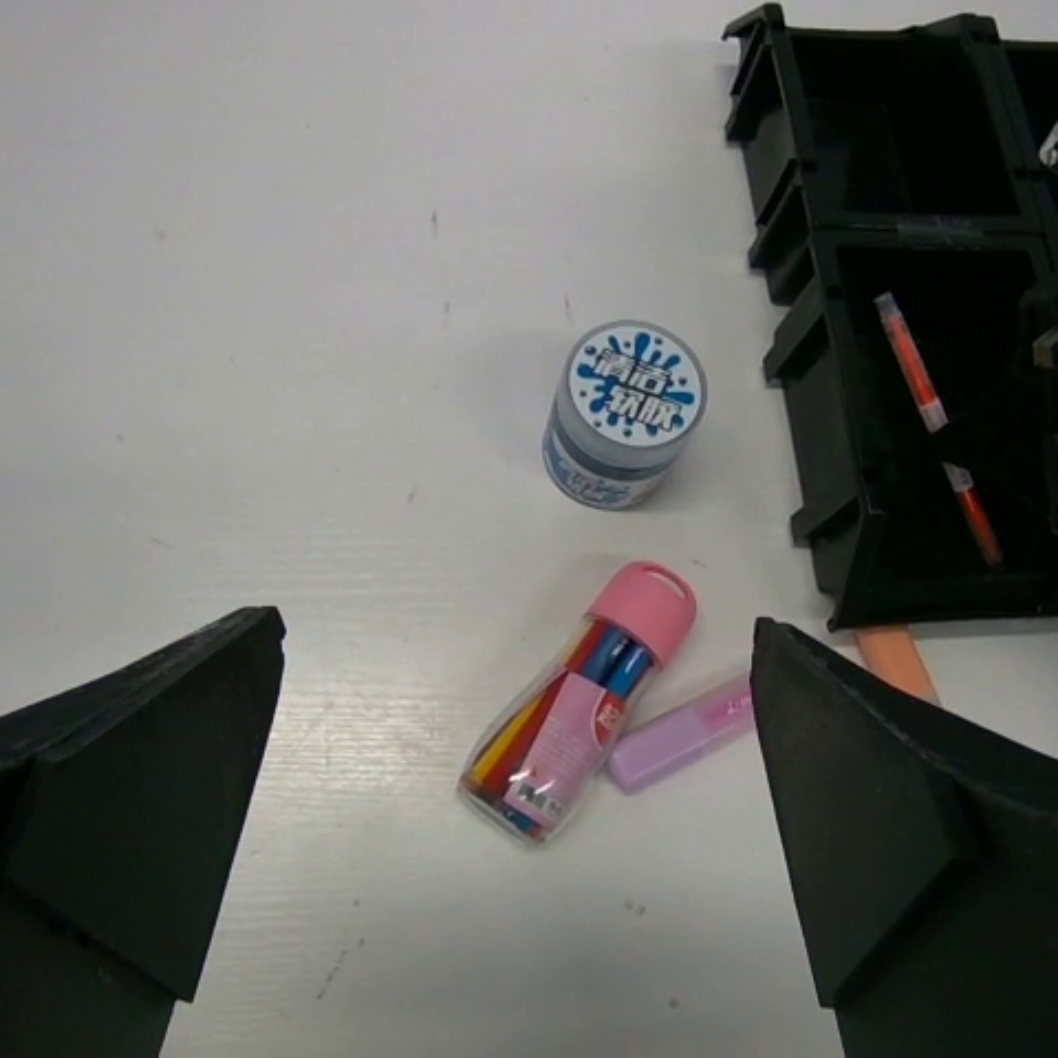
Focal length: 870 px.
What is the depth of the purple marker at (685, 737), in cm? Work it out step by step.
True span ≈ 2.4 cm
Opposite edges: (670, 709), (696, 758)
Span in pixels = √((696 - 670)² + (758 - 709)²) = 55 px
Distance = focal length × true span / span in pixels = 870 × 2.4 / 55 = 38.0 cm
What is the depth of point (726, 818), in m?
0.386
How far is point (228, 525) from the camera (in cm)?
40.2
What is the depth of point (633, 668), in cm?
36.5
